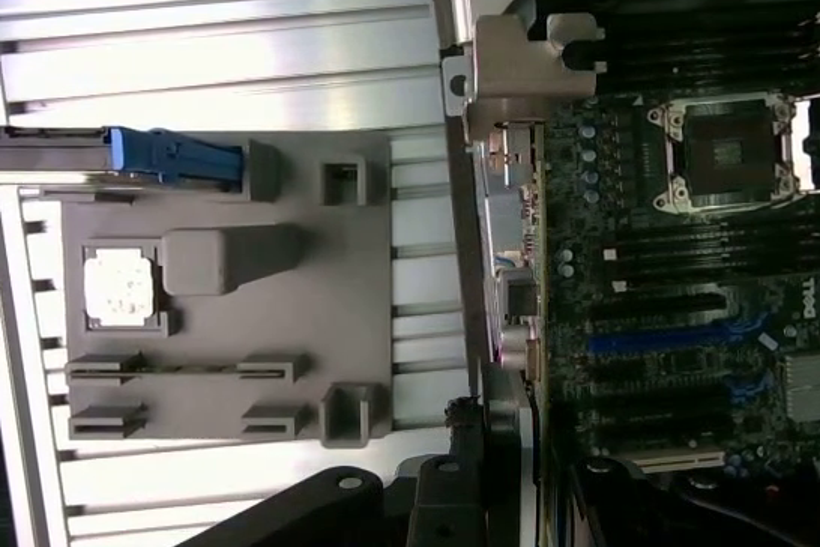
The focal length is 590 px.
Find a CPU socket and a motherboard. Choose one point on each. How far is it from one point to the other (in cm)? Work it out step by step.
CPU socket: at (729, 140), depth ≈ 37.9 cm
Motherboard: at (732, 208), depth ≈ 38.2 cm
Gap in the image plane ≈ 4.3 cm
Depth gap = 38.2 - 37.9 = 0.3 cm
Straight-line distance = √(gap in the image plane² + depth gap²) = √(4.3² + 0.3²) = 4.3 cm
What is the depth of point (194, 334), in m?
0.395
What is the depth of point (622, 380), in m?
0.391
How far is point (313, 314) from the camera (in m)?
0.397
